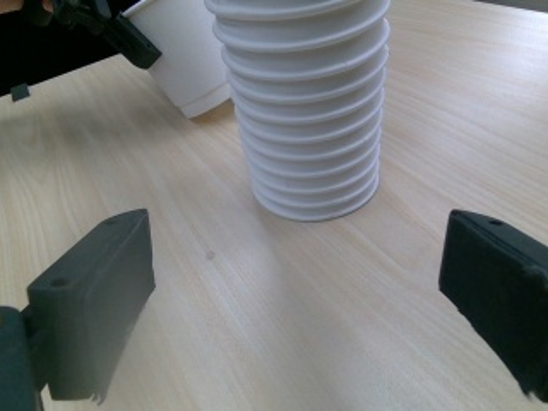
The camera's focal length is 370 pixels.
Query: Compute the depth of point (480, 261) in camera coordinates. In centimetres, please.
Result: Approx. 8.4 cm
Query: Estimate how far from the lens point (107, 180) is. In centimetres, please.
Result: Approx. 29.3 cm
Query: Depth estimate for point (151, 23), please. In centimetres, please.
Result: Approx. 27.8 cm
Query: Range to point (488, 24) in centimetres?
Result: Approx. 40.5 cm
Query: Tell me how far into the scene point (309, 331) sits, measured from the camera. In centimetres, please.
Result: Approx. 18.1 cm
